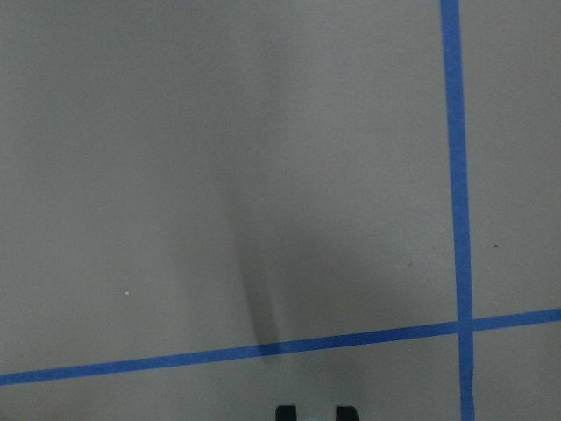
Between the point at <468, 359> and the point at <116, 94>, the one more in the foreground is the point at <116, 94>.
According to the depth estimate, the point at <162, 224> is 0.207 m from the camera.
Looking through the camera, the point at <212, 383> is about 0.248 m away.
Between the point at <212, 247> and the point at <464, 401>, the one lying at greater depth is the point at <464, 401>.
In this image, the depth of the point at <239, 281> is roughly 0.219 m.
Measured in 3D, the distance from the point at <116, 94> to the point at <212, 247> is 0.087 m.
